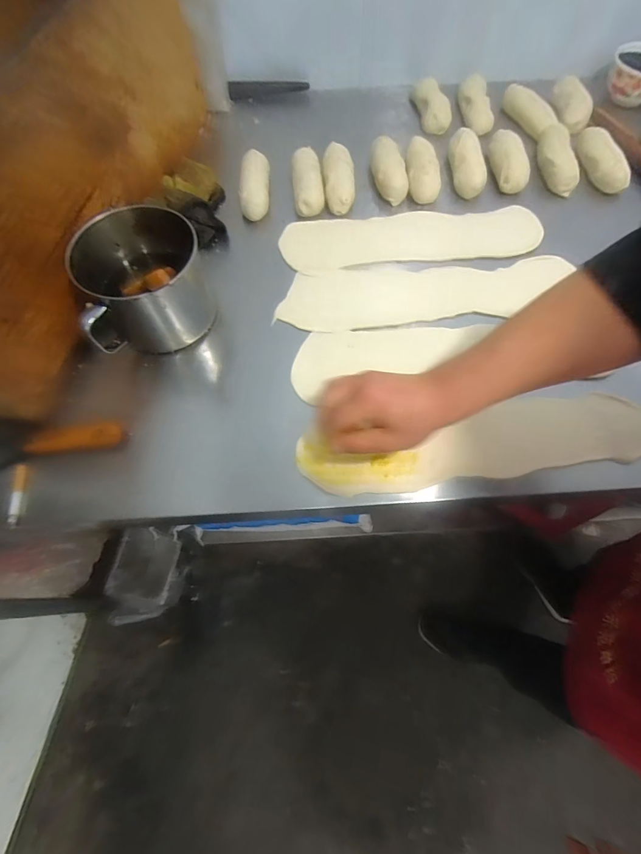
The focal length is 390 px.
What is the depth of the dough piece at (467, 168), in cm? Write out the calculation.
Endpoints: (460, 127), (474, 198)
Real size ≈ 11.2 cm
Apparent size = √((474 - 460)² + (198 - 127)²) = 72 px
Distance = focal length · real size / apparent size = 390 · 11.2 / 72 = 60.7 cm
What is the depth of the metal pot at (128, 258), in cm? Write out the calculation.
Endpoints: (143, 204), (143, 352)
Real size ≈ 18.3 cm
Apparent size = 352 - 204 = 148 px
Distance = focal length · real size / apparent size = 390 · 18.3 / 148 = 48.2 cm
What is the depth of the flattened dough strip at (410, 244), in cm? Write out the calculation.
Endpoints: (279, 249), (543, 227)
Real size ≈ 38.3 cm
Apparent size = √((543 - 279)² + (249 - 227)²) = 265 px
Distance = focal length · real size / apparent size = 390 · 38.3 / 265 = 56.4 cm
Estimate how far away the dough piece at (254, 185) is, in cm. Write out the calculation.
Endpoints: (254, 149), (253, 222)
Real size ≈ 11.1 cm
Apparent size = √((254 - 253)² + (222 - 149)²) = 73 px
Distance = focal length · real size / apparent size = 390 · 11.1 / 73 = 59.3 cm
